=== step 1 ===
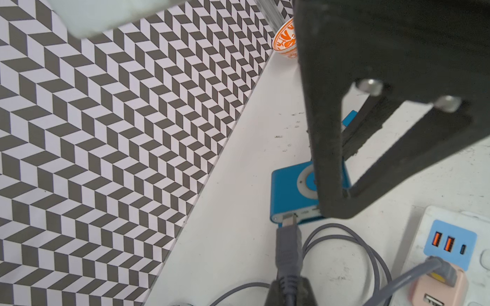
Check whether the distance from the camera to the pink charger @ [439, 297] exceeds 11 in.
No
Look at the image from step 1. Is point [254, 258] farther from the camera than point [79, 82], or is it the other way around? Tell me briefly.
point [79, 82]
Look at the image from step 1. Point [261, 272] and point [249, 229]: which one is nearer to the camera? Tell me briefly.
point [261, 272]
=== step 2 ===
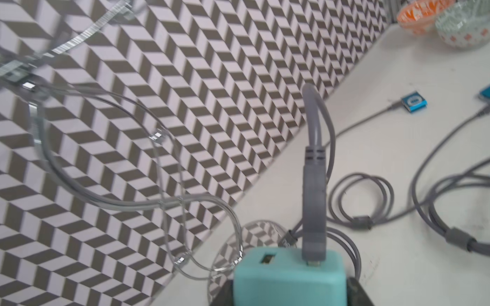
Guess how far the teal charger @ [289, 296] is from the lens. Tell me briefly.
About 2.8 in.
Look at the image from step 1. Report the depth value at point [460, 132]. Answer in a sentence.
It's about 2.3 in away.
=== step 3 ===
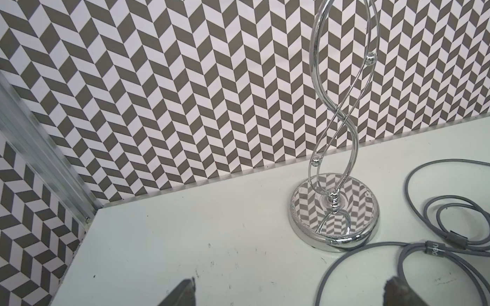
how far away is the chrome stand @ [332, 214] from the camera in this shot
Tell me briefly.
Approximately 14.0 in.
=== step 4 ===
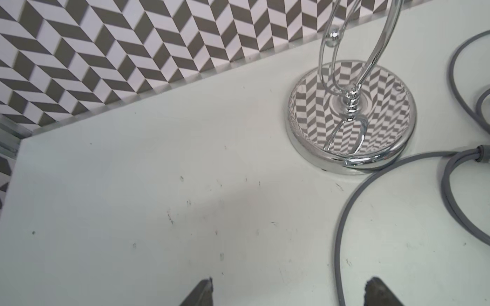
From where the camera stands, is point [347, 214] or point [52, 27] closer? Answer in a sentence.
Point [347, 214] is closest.
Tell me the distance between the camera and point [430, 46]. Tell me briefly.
11.6 in or so.
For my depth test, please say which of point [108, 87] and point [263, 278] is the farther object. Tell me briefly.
Looks like point [108, 87].
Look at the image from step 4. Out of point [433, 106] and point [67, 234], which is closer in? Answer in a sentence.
The closer one is point [433, 106].
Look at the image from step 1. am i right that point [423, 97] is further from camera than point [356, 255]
No
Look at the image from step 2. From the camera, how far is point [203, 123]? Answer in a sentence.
Its depth is about 17.6 in.
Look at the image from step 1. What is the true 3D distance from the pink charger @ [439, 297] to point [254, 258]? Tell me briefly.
Roughly 9.8 in in a straight line.
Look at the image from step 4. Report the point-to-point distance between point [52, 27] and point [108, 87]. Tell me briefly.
Roughly 3.5 in.
